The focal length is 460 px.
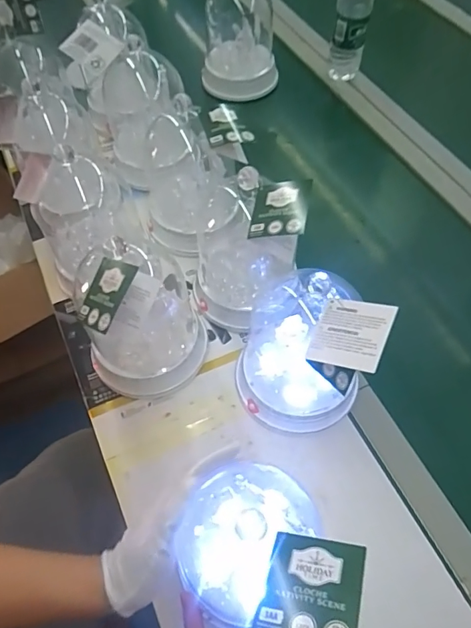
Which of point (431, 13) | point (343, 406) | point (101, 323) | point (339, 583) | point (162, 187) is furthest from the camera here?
point (431, 13)

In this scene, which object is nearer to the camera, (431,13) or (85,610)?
(85,610)

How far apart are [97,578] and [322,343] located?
272 millimetres

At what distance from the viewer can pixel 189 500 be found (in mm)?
360

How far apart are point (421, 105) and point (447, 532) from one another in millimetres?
1067

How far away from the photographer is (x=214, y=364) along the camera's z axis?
61.0cm

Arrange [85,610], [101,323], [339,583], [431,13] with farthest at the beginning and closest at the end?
[431,13], [101,323], [85,610], [339,583]

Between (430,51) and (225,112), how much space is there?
859 mm

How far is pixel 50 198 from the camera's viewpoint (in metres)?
0.70

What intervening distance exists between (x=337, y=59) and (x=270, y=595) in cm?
98.0

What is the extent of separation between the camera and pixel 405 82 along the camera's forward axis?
1.21 meters

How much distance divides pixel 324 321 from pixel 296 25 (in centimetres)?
93.5

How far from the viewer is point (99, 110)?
33.83 inches

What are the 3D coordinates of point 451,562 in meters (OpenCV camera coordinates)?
(0.238, 0.274, 0.488)

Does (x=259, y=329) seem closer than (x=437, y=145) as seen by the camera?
Yes

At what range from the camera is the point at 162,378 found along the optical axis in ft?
1.91

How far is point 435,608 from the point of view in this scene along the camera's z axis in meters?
0.45

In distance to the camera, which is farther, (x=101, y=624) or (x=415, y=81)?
(x=415, y=81)

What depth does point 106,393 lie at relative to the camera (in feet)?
1.93

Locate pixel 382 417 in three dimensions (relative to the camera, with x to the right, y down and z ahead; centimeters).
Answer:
(18.9, 13.5, 58.4)

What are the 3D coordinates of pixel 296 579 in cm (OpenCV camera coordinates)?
(4.1, 17.7, 29.5)

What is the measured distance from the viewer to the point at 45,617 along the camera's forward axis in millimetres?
346

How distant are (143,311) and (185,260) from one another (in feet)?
0.83
